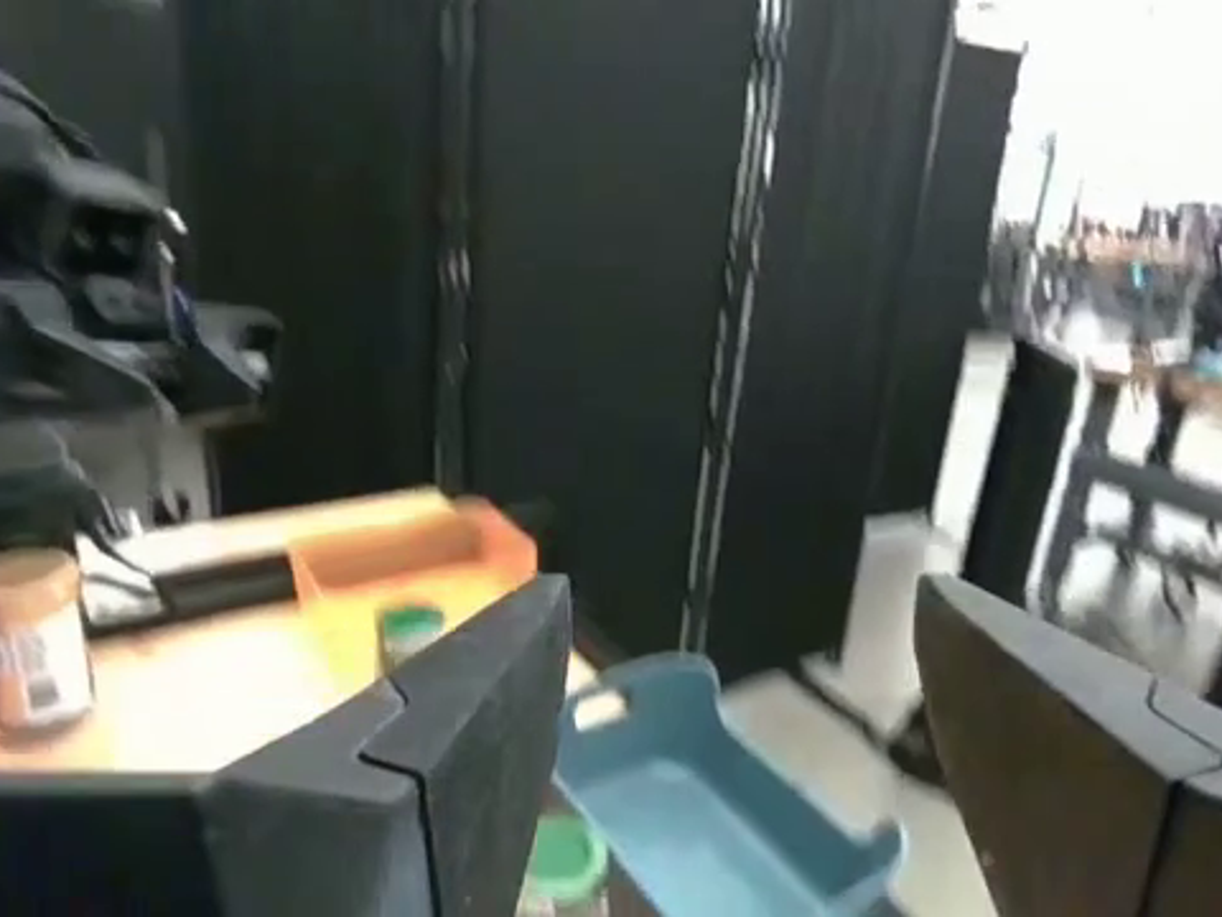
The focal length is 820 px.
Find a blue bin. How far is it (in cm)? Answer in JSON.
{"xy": [729, 849], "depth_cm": 50.2}
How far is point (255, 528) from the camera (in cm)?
84.1
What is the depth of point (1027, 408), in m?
1.622
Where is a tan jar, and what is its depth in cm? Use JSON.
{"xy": [24, 584], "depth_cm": 50.4}
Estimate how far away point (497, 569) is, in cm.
70.8
